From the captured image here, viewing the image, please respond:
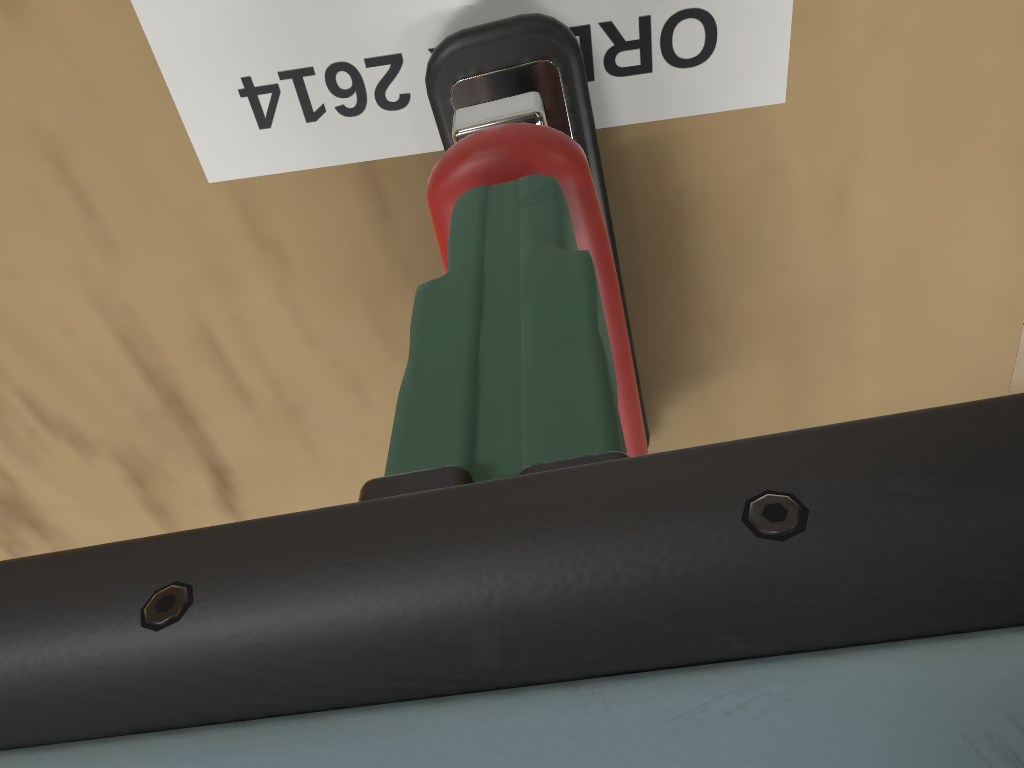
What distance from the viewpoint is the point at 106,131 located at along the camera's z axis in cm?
20.2

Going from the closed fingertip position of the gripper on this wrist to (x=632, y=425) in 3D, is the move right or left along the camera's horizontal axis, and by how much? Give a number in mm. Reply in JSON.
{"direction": "right", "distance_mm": 29}

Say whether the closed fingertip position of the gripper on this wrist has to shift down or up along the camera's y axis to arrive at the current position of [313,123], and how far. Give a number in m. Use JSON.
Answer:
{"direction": "up", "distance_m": 0.036}

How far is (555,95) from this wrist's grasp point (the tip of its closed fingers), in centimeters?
5.3

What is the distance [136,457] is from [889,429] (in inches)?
10.70

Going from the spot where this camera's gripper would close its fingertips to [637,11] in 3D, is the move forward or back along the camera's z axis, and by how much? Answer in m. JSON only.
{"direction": "forward", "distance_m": 0.032}

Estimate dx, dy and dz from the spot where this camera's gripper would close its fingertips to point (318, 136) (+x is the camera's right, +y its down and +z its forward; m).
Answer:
(-0.050, -0.034, 0.052)

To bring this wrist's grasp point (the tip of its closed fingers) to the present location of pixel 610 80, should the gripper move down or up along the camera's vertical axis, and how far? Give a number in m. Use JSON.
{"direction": "up", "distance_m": 0.044}

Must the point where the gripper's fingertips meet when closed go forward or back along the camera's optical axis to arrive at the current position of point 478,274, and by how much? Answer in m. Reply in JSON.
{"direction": "back", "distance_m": 0.030}

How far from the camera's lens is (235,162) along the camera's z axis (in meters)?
0.207

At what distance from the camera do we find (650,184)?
8.29 inches

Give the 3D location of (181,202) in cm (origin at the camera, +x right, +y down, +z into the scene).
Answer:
(-9.0, -4.9, 21.5)

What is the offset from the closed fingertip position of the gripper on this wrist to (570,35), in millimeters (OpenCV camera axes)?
(12, -50, 30)

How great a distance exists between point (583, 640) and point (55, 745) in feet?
0.135

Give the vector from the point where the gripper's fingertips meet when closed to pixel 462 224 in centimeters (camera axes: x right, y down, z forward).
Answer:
(-0.9, 0.3, -1.6)

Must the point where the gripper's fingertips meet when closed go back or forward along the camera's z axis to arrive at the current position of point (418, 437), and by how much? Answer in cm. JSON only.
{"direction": "back", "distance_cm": 5.5}

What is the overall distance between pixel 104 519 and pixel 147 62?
0.183 meters

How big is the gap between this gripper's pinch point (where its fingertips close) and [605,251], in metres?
0.021

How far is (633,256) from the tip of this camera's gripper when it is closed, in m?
0.083

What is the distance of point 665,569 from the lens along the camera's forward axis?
0.058 metres
